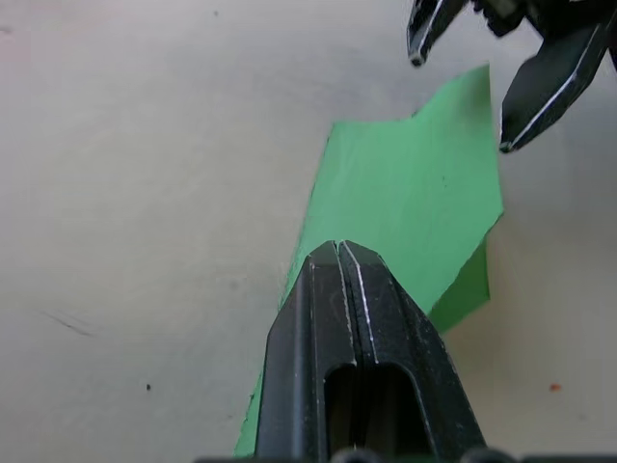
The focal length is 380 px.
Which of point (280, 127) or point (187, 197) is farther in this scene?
point (280, 127)

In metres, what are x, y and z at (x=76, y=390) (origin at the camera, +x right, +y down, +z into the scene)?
(-0.065, 0.045, 0.105)

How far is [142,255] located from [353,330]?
96mm

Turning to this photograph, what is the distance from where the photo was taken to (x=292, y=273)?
13.7 cm

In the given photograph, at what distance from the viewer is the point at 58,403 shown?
103 mm

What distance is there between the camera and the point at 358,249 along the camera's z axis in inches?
3.31

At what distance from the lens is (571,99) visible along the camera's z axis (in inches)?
5.11

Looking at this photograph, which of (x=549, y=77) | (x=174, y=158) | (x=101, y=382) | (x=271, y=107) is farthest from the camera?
(x=271, y=107)

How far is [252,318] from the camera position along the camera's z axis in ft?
0.412

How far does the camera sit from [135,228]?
0.138 m

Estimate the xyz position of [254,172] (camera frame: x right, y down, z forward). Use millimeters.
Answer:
(-23, -25, 163)

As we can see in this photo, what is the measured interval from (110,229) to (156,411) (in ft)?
0.217

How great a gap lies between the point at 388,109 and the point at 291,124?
54 mm

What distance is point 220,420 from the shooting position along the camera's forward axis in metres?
0.108

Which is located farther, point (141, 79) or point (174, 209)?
point (141, 79)

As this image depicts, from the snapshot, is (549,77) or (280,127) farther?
(280,127)

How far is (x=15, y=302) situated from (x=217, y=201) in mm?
73

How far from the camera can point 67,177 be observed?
0.146 m

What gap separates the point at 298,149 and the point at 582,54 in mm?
112

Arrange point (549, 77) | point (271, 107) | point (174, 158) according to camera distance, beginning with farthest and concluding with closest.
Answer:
point (271, 107)
point (174, 158)
point (549, 77)

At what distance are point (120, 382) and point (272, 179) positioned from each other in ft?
0.305

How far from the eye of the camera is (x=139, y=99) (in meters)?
0.178

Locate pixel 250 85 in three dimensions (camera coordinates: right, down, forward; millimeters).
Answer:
(-30, -75, 196)
